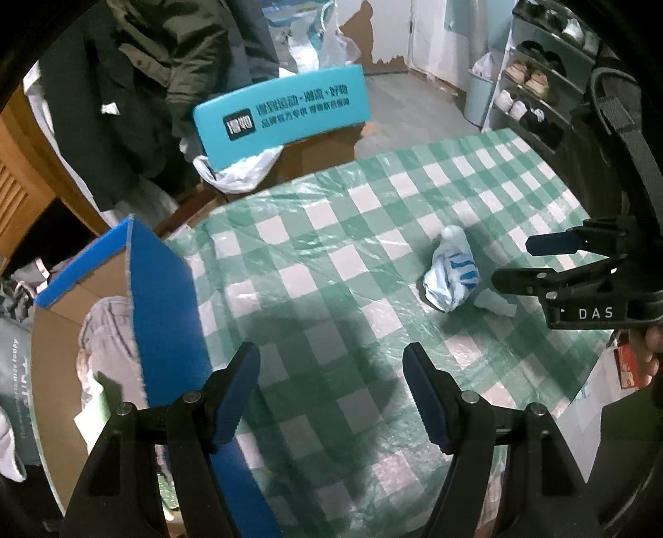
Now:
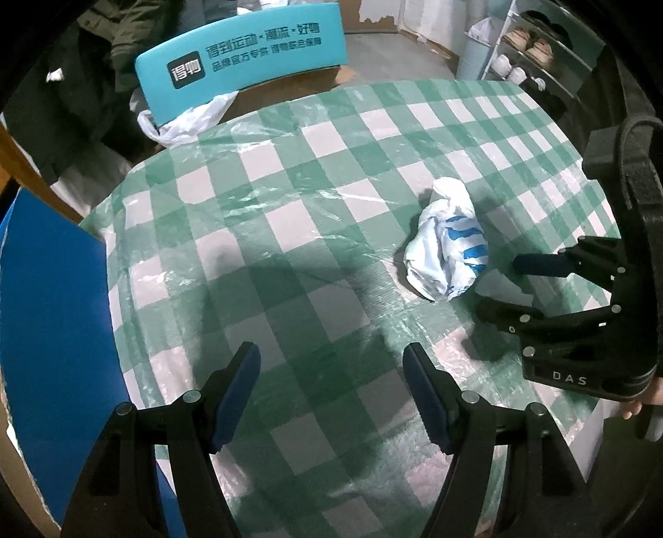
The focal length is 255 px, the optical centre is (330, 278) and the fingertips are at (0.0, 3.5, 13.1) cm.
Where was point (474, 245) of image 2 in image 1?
[468, 271]
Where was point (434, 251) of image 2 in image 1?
[442, 277]
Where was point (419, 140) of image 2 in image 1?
[432, 195]
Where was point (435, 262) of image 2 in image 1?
[443, 284]
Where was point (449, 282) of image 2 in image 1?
[452, 296]
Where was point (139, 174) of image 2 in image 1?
[221, 216]
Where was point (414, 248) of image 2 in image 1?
[430, 276]
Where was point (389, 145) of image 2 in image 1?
[410, 202]
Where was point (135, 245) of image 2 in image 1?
[228, 271]
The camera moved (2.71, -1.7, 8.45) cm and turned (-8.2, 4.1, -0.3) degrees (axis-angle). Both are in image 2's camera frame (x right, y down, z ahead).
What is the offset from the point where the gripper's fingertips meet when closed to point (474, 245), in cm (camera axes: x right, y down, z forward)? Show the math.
Match in image 1: (468, 271)
Lens distortion: too large to triangulate
Depth by eye ≈ 13.1 cm
Right of the camera ≈ 8.5 cm
Down from the camera ≈ -2.0 cm
From the fingertips = (right, down, depth) − fingertips = (8.5, -2.0, 13.1) − (0.0, 3.5, 13.1) = (8.5, -5.5, 0.0) cm
Between the fingers? no
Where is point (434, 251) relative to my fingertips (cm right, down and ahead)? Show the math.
Match in image 1: (442, 277)
Lens distortion: too large to triangulate
Depth by eye ≈ 14.2 cm
Right of the camera ≈ 6.2 cm
Down from the camera ≈ -1.6 cm
From the fingertips = (right, down, depth) − fingertips = (6.2, -1.6, 14.2) − (0.0, 3.5, 13.1) = (6.2, -5.1, 1.1) cm
Between the fingers? no
